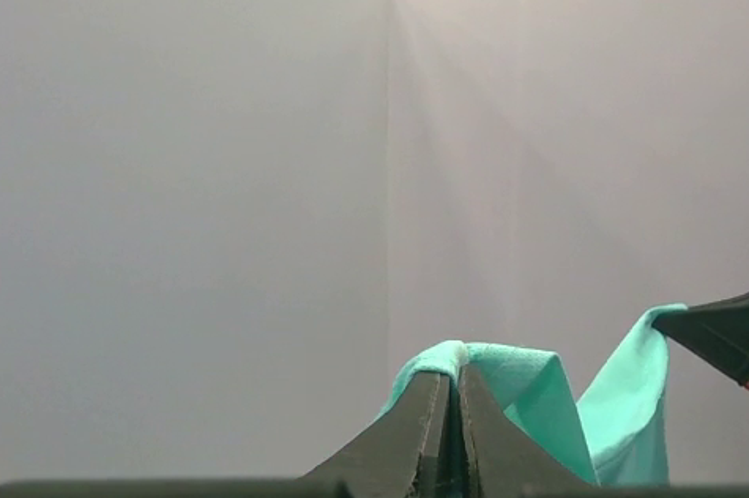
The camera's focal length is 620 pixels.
what's the side-to-side gap from the fingers to the teal cloth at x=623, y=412
I need it in meters. Answer in JSON. Use signs: + is right.
=> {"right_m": 0.122}
distance from camera to the teal cloth in meters? Answer in JSON.
=> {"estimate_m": 0.449}
